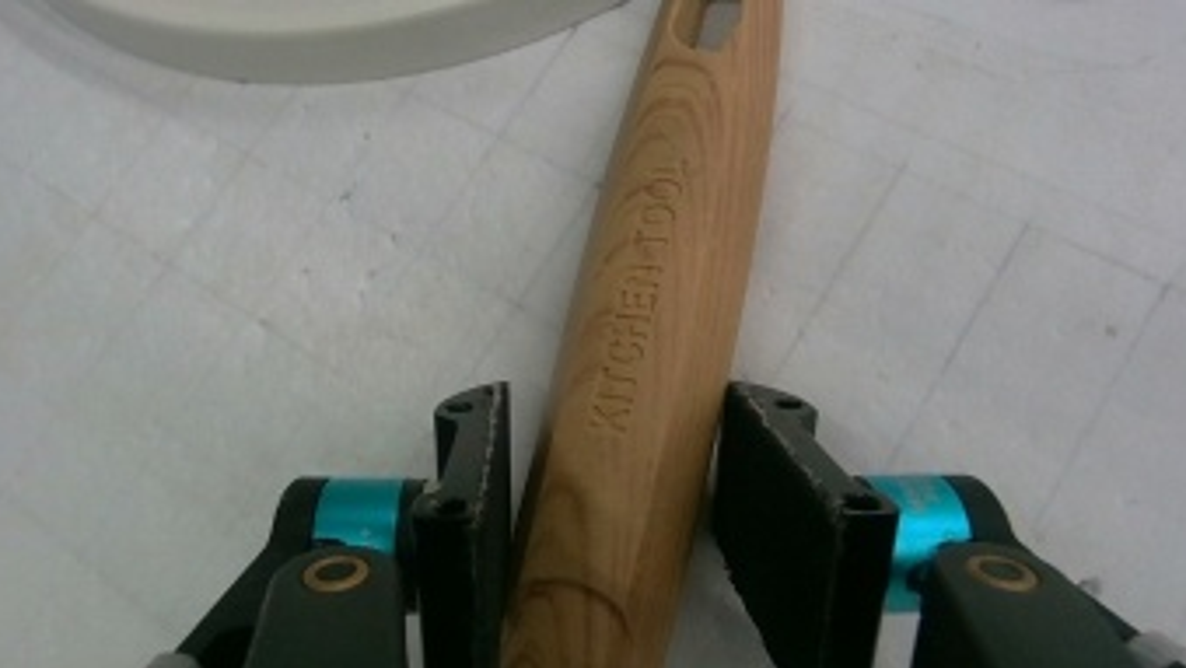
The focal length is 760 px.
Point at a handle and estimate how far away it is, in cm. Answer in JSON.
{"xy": [606, 515], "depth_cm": 9.5}
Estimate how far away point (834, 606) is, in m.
0.067
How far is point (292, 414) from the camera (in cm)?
12.1
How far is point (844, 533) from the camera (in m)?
0.065
